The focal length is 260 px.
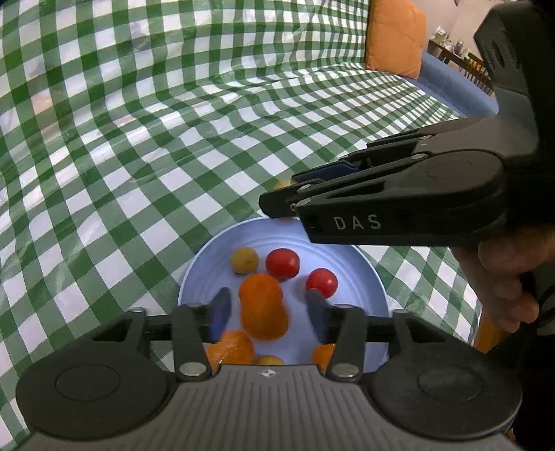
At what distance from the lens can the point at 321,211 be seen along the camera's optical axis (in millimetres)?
102

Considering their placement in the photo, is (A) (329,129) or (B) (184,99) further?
(A) (329,129)

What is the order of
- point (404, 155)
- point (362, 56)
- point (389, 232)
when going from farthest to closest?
point (362, 56) → point (404, 155) → point (389, 232)

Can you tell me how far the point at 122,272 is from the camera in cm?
22.2

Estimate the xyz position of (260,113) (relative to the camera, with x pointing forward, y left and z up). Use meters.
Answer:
(0.424, 0.018, 0.209)

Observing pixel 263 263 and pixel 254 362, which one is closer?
pixel 254 362

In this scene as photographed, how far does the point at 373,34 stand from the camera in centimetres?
72.1

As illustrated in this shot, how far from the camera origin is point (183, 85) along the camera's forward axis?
0.417 meters

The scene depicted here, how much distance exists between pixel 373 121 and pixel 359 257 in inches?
16.27

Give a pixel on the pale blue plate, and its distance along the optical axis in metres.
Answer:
(208, 257), 0.233 metres

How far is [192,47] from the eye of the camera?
0.373 meters

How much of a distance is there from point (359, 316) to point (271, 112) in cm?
42.8

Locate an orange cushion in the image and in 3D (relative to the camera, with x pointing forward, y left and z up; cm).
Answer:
(395, 35), at (73.0, -51.1, 80.2)

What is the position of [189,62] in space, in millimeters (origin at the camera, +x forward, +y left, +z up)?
(391, 154, 318)

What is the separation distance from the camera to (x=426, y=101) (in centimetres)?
77.9

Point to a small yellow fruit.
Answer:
(245,260)

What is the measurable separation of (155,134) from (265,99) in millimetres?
220

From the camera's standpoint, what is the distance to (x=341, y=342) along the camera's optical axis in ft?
0.241

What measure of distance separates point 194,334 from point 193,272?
0.147m

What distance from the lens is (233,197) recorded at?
301 mm
